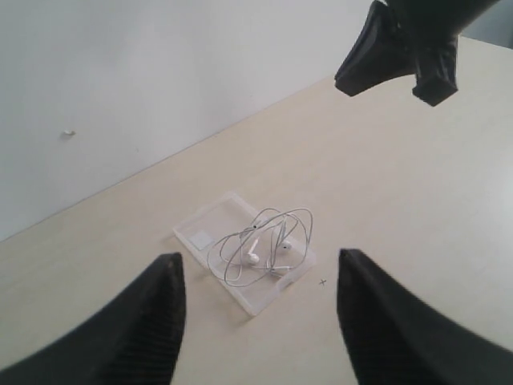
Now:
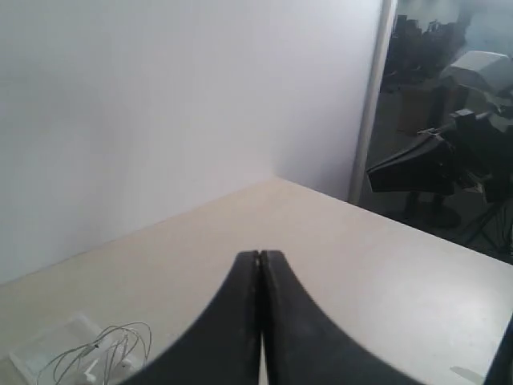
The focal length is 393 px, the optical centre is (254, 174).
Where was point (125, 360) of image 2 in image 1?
[285, 241]
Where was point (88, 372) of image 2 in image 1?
[251, 252]
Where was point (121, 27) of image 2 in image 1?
out of view
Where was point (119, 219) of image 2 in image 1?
[254, 93]
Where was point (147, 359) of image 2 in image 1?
[310, 244]
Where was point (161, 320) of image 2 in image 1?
[315, 201]
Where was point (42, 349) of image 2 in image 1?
[203, 227]
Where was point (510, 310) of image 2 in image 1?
out of view
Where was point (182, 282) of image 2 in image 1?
[330, 161]
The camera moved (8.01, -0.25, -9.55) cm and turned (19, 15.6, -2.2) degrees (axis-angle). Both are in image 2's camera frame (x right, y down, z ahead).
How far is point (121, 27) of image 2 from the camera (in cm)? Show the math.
In image 1: out of view, so can't triangulate
Estimated depth ≈ 72.7 cm
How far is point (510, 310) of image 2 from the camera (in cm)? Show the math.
In image 1: out of view, so can't triangulate
Estimated depth ≈ 73.1 cm
